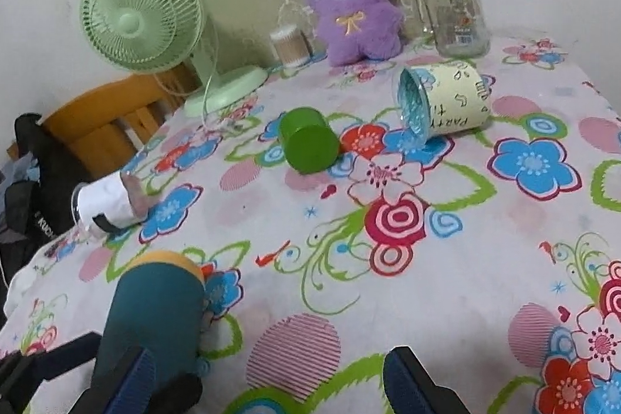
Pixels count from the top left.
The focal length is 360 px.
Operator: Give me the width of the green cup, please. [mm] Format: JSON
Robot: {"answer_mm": 47}
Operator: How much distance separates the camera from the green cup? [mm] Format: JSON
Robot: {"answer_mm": 311}
